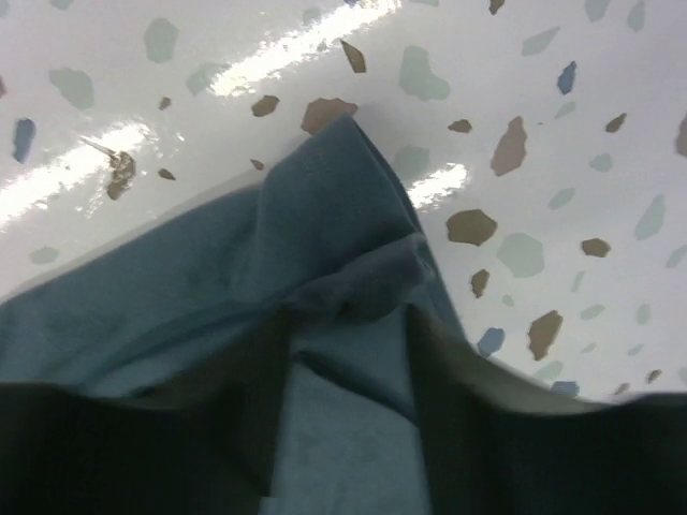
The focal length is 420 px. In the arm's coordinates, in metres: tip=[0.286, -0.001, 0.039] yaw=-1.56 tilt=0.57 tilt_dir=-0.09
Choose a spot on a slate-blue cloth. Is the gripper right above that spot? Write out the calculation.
Slate-blue cloth: pixel (323, 240)
Going straight down, the gripper lands at: (346, 304)
Offset right in the image ≈ -0.008 m
Offset up in the image ≈ 0.023 m
Image right, in the arm's axes = (cos(yaw), sin(yaw)) = (cos(-1.56), sin(-1.56)) = (0.011, -1.000)
Image up, in the arm's axes = (-sin(yaw), cos(yaw)) = (1.000, 0.011)
Move = offset right × image right + offset up × image up = -0.008 × (0.011, -1.000) + 0.023 × (1.000, 0.011) = (0.023, 0.008) m
Target = tip + move = (0.286, -0.001) + (0.023, 0.008) = (0.309, 0.007) m
Distance to move = √(0.023² + 0.008²) = 0.024 m
Lined up (within 0.02 m)? 0.024 ≥ 0.02, so no
